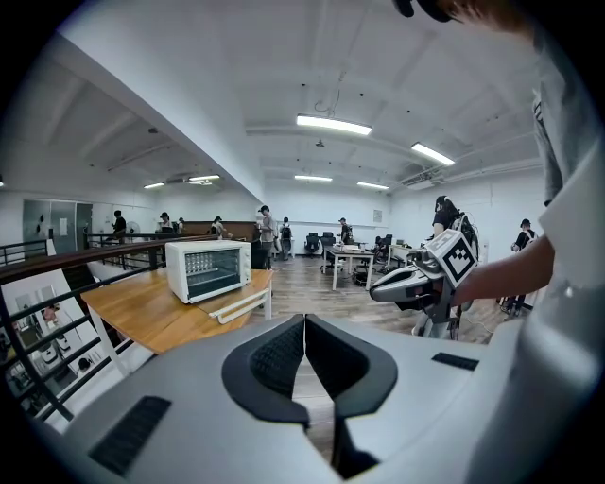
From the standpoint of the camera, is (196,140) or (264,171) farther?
(264,171)

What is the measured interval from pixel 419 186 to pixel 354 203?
250.0 centimetres

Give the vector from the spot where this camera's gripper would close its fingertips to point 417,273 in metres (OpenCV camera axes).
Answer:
(0.210, 0.000, 0.115)

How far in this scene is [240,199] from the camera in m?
5.143

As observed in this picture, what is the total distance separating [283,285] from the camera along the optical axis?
9.448 ft

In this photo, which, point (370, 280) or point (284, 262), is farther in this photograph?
point (284, 262)

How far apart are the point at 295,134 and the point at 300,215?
9.687ft

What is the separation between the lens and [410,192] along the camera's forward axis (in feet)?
15.221

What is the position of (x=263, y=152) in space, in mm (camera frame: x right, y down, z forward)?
(-1155, -2800, 3825)

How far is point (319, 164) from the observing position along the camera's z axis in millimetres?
4567

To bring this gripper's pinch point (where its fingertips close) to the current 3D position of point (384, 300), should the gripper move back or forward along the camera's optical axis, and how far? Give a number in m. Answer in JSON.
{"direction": "forward", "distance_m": 0.117}

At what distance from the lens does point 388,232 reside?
5764mm

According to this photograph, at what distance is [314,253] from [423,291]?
5485 millimetres

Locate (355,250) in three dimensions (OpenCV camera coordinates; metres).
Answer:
(1.079, 0.118, 2.741)

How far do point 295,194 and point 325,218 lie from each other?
1523 mm

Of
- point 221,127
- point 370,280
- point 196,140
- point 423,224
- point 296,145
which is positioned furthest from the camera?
point 423,224

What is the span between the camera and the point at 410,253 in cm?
360.1

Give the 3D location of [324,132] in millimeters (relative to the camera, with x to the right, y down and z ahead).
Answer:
(554, -2687, 2892)

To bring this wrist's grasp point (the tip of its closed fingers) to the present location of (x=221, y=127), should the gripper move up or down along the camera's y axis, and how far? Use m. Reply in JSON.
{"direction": "up", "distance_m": 2.004}

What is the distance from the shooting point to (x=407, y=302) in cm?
23.6

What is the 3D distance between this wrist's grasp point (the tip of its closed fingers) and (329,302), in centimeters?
234.1

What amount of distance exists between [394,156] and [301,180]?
132.40 inches

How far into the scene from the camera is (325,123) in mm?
1865

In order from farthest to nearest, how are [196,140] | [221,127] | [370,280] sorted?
[370,280]
[221,127]
[196,140]

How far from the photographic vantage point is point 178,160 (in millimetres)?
3203

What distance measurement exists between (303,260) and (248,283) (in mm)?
4381

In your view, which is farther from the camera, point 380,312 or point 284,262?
point 284,262
